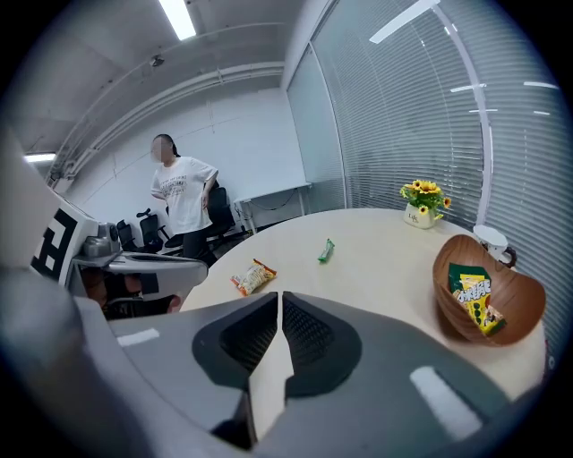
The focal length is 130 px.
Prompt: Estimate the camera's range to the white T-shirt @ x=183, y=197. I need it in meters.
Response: 1.08 m

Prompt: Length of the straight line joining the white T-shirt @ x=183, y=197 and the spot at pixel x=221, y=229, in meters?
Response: 0.91 m

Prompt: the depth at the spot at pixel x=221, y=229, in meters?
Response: 1.93 m

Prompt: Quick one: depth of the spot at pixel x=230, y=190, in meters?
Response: 2.17 m

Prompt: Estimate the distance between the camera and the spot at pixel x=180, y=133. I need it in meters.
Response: 1.75 m

